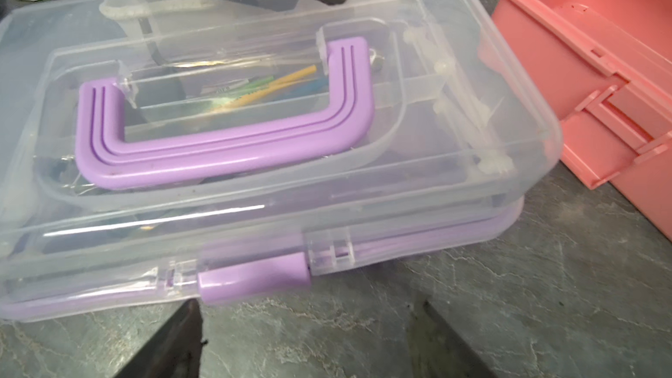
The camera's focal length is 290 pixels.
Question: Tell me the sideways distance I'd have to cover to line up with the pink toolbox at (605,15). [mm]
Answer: About 314 millimetres to the right.

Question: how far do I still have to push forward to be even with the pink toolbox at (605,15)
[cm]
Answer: Something like 27.0 centimetres.

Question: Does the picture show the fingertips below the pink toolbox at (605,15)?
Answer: Yes.

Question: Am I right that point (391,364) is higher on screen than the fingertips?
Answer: No.

